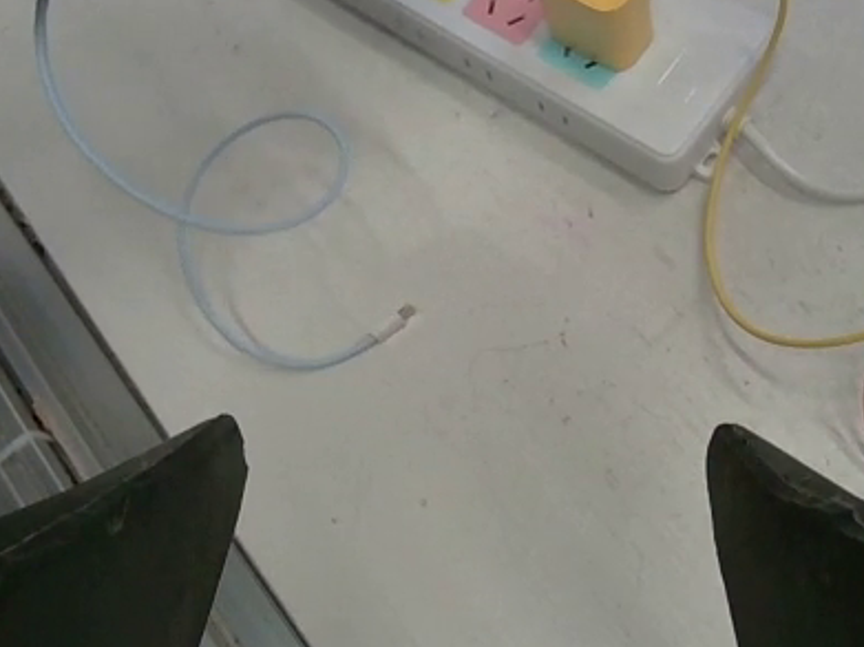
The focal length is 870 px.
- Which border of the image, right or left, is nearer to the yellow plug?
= right
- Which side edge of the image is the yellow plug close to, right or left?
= right
